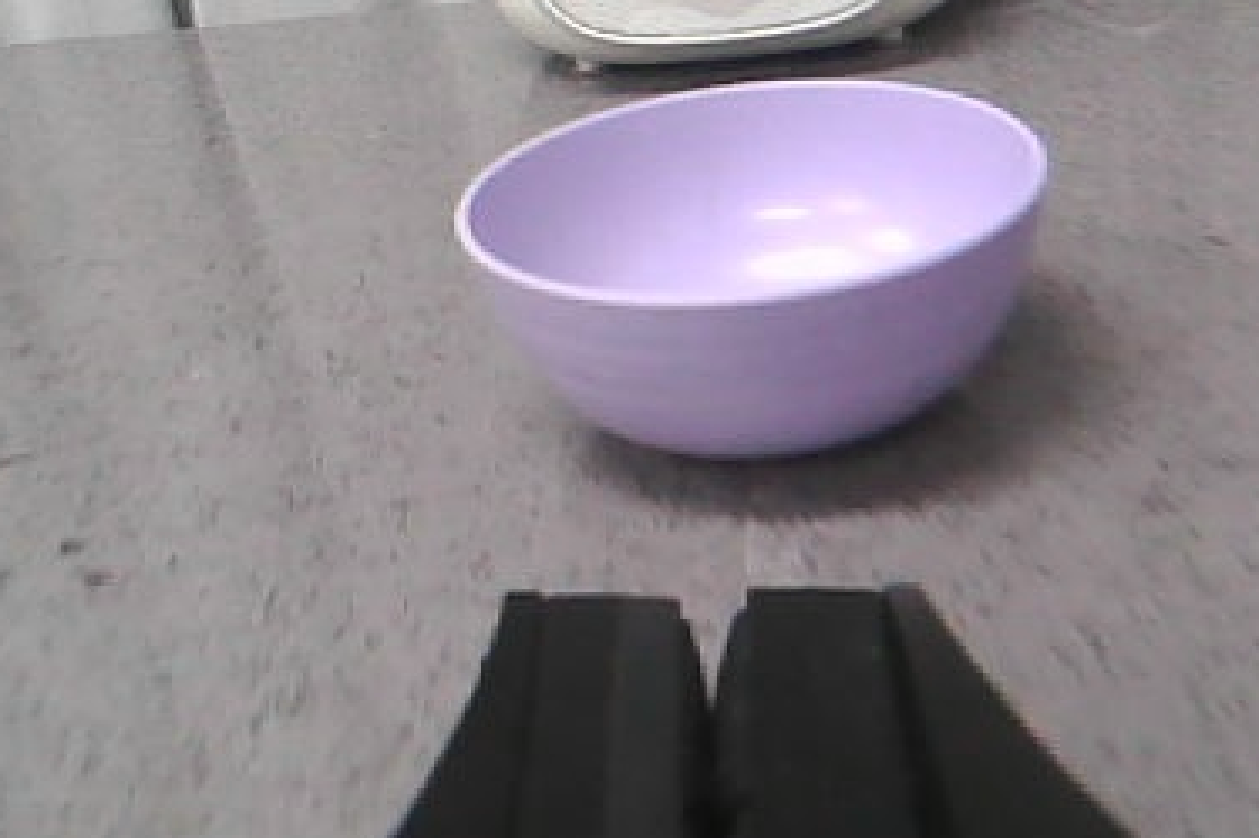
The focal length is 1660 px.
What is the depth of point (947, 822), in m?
0.085
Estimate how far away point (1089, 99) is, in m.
0.571
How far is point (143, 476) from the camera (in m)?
0.407
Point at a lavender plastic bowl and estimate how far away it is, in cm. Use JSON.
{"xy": [752, 220], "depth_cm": 43.3}
